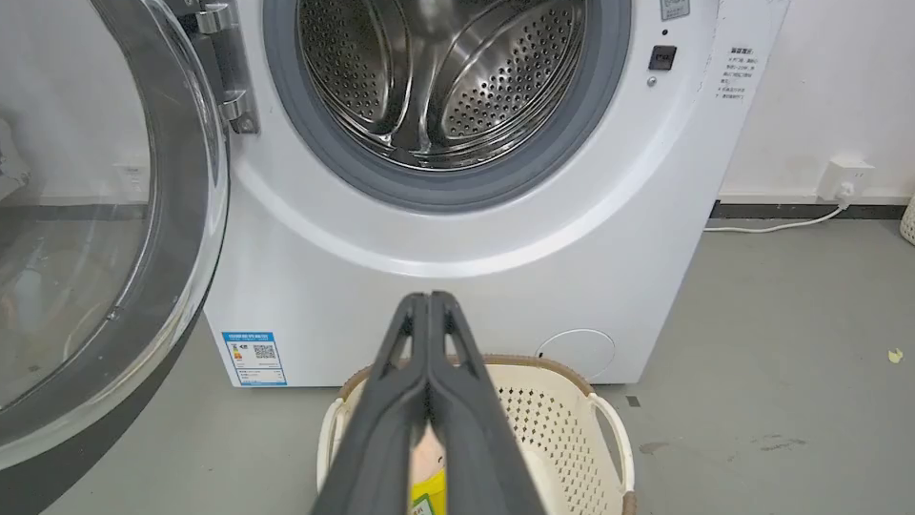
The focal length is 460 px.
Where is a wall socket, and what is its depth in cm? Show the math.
Position in the image: (848, 173)
Endpoints: (833, 201), (854, 158)
Apparent size = √((854 − 833)² + (201 − 158)²) = 48 px
Actual size ≈ 10.5 cm
Depth = focal length × actual size / apparent size = 460 × 10.5 / 48 = 100.6 cm
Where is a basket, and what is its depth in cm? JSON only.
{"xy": [552, 403], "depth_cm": 58.1}
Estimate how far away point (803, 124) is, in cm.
100.8
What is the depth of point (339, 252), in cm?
54.6
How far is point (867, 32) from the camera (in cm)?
89.1
